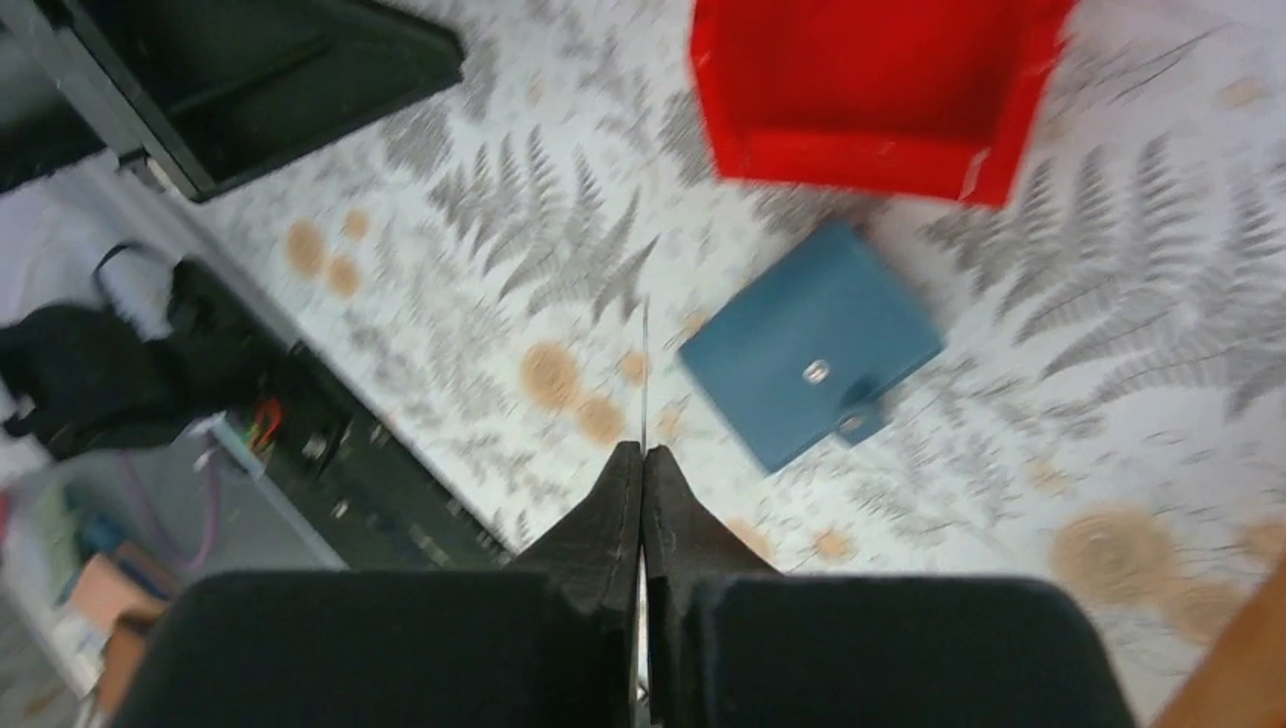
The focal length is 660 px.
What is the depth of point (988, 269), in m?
0.28
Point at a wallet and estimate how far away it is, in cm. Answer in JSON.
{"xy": [824, 334], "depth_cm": 29.9}
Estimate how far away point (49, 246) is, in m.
0.59
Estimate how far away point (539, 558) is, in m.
0.08
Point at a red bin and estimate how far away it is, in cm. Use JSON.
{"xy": [872, 94], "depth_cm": 28.9}
